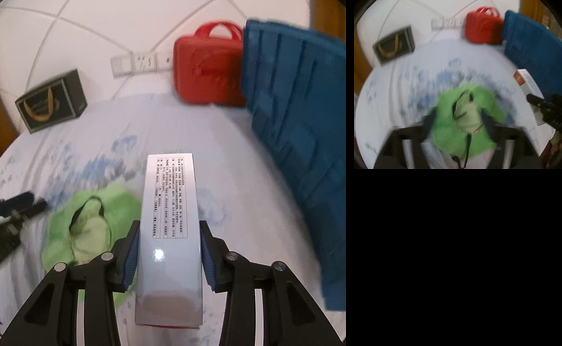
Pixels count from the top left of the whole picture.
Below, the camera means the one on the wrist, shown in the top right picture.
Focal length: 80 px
- deeper object, the point at 415,83 vs the green pouch at pixel 465,117: The point at 415,83.
- the point at 402,90 depth: 27.2 cm.
- the point at 463,72 depth estimate: 33.3 cm.
- closest between the point at 431,33 and the point at 498,112: The point at 498,112.
- the point at 448,87 distance to camera: 28.8 cm.
- the point at 453,87 distance from viewpoint: 28.7 cm.
- 3D dist the point at 448,87 to the green pouch at pixel 465,117: 12.7 cm.
